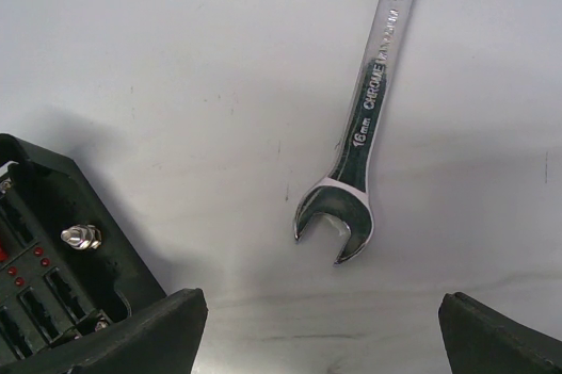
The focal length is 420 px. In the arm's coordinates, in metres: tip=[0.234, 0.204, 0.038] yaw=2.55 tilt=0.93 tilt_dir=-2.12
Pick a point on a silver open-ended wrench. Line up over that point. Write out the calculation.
Silver open-ended wrench: pixel (338, 196)
Spot straight below the gripper: (321, 296)
Offset right in the image ≈ 0.008 m
Offset up in the image ≈ 0.040 m
Image right, in the arm's axes = (cos(yaw), sin(yaw)) = (cos(2.55), sin(2.55)) = (-0.830, 0.558)
Image up, in the arm's axes = (-sin(yaw), cos(yaw)) = (-0.558, -0.830)
Move = offset right × image right + offset up × image up = 0.008 × (-0.830, 0.558) + 0.040 × (-0.558, -0.830) = (-0.029, -0.029) m
Target = tip + move = (0.234, 0.204) + (-0.029, -0.029) = (0.205, 0.175) m
Length of the move = √((-0.029)² + (-0.029)²) = 0.041 m
Already lined up (within 0.02 m)? 0.041 ≥ 0.02, so no
